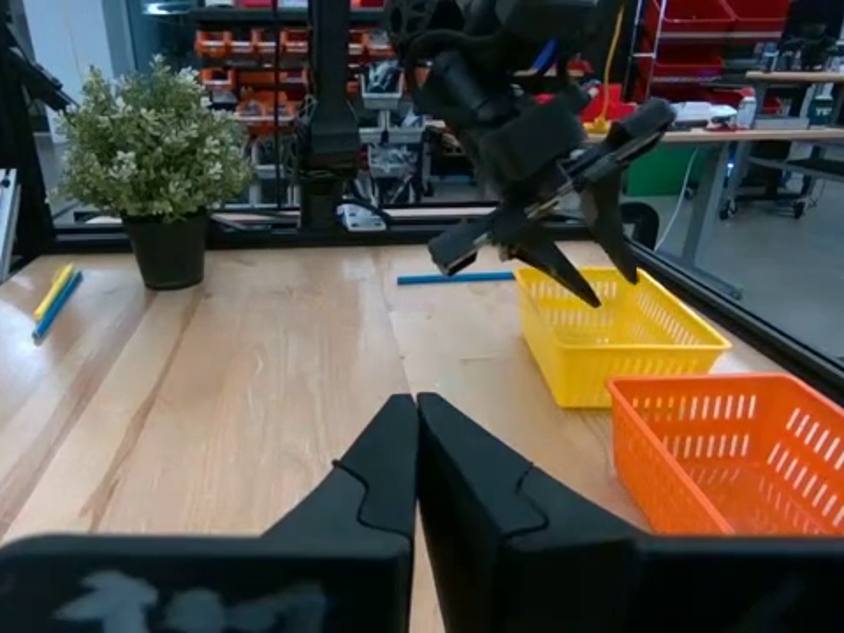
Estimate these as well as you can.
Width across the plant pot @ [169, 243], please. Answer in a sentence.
The real width of the plant pot @ [169, 243] is roughly 7.1 cm.
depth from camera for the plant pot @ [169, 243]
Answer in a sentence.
The plant pot @ [169, 243] has a depth from the camera of 57.2 cm.
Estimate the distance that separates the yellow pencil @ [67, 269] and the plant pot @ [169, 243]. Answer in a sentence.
The estimated distance from the plant pot @ [169, 243] to the yellow pencil @ [67, 269] is 15.7 cm.
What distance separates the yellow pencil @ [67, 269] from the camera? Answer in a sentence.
The picture puts the yellow pencil @ [67, 269] at a depth of 64.1 cm.
